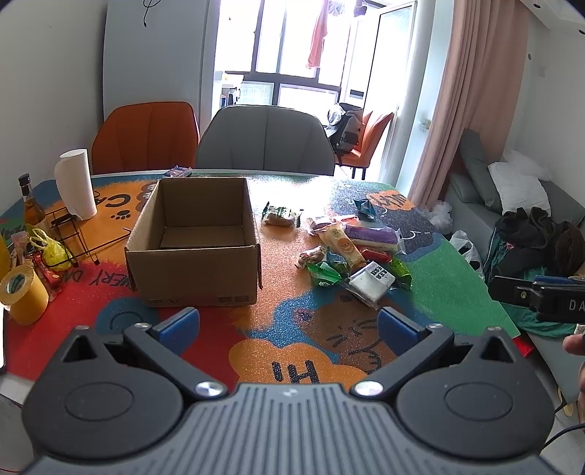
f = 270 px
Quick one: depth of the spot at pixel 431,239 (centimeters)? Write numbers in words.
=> Fifty-six centimetres
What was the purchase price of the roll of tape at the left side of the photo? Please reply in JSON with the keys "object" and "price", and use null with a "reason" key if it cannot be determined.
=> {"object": "roll of tape", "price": null, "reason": "The price cannot be determined from the photo."}
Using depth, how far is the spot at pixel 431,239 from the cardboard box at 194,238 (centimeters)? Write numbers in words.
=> Fifty centimetres
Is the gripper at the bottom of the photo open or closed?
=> The gripper is open.
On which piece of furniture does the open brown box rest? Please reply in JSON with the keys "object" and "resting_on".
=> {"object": "open brown box", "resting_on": "table"}
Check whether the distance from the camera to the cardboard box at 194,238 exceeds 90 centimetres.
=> No
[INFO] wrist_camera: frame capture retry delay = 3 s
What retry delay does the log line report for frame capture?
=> 3 s
